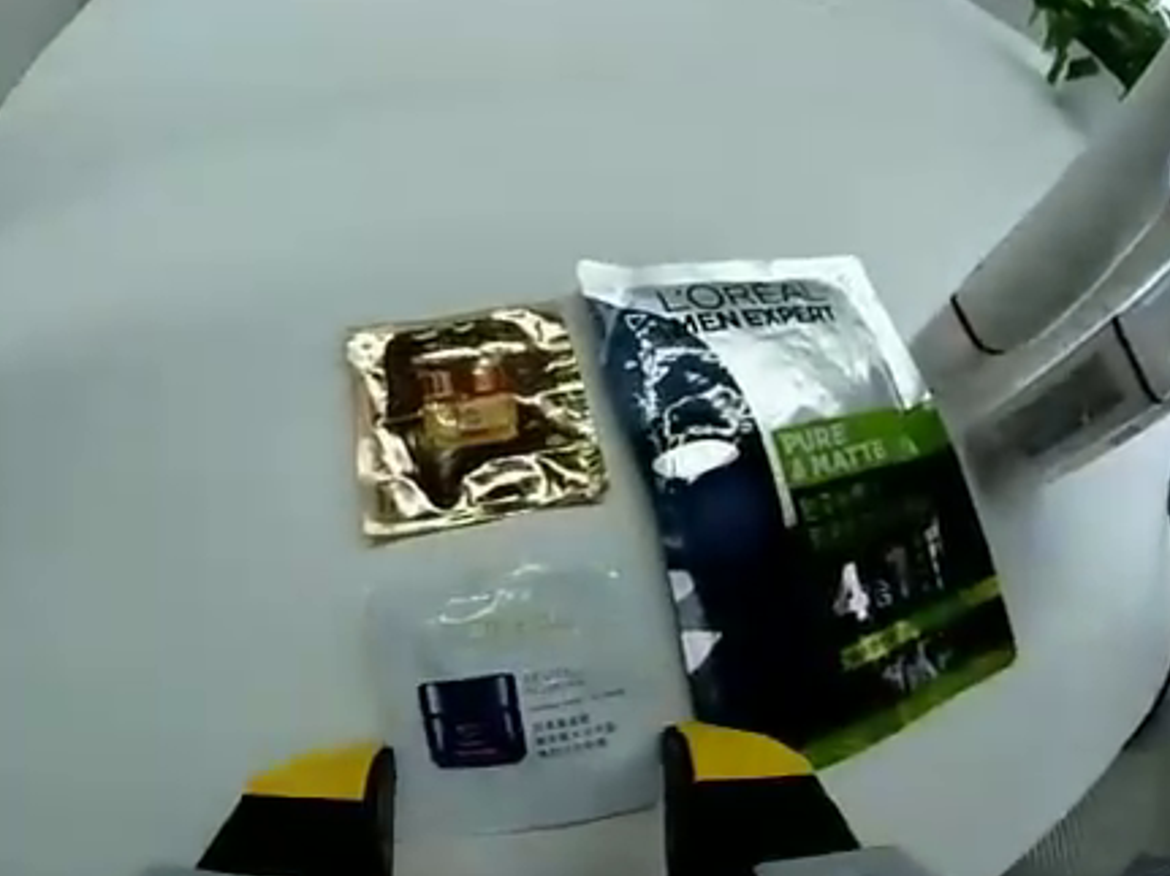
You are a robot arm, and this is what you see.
Does the gold foil sachet measure less than 4.6 inches from side to side? Yes or no?
Yes.
What's the camera's distance to the gold foil sachet (inches)? Spell it out.
Six inches.
